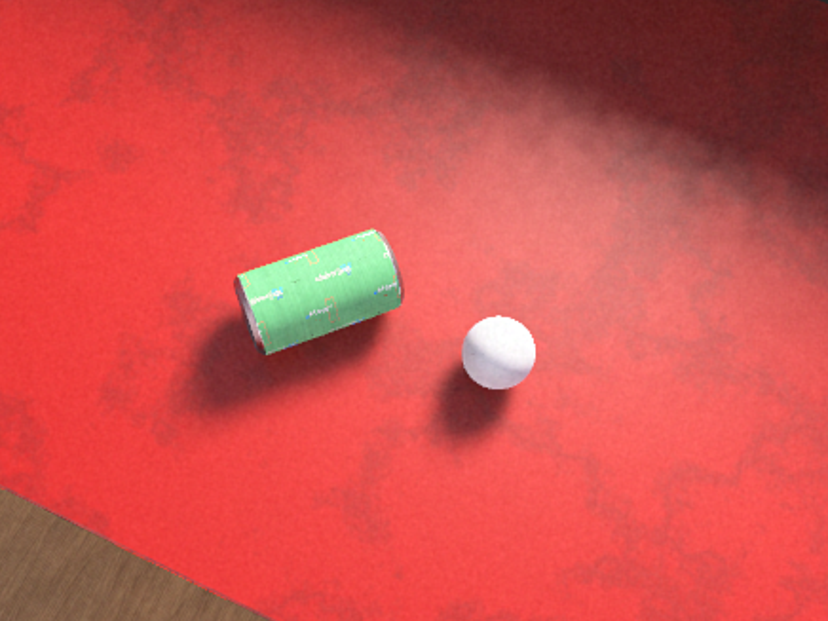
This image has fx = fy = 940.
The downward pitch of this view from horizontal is 68 degrees.
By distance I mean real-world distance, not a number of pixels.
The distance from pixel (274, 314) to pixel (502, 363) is 17.5 cm.
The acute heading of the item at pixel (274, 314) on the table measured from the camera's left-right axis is 23 degrees.
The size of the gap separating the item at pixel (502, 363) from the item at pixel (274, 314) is 5.6 cm.
